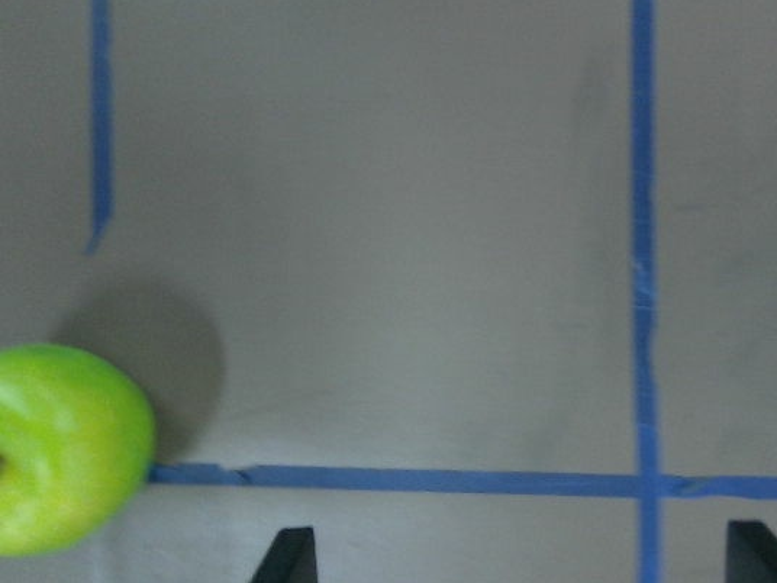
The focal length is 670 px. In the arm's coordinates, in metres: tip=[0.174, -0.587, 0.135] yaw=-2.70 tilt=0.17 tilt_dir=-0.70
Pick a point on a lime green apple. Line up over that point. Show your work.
Lime green apple: at (76, 419)
Going straight down, the gripper lands at: (517, 441)
Offset right in the picture ≈ -0.164 m
Offset up in the picture ≈ 0.018 m
Picture right, in the arm's axes = (cos(yaw), sin(yaw)) = (cos(-2.70), sin(-2.70)) = (-0.904, -0.427)
Picture up, in the arm's axes = (-sin(yaw), cos(yaw)) = (0.427, -0.904)
Move = offset right · picture right + offset up · picture up = -0.164 · (-0.904, -0.427) + 0.018 · (0.427, -0.904) = (0.156, 0.054) m
New position = tip + move = (0.174, -0.587) + (0.156, 0.054) = (0.330, -0.533) m
Distance to move = √(0.156² + 0.054²) = 0.165 m
Lined up before the move (within 0.02 m)? 0.165 ≥ 0.02, so no
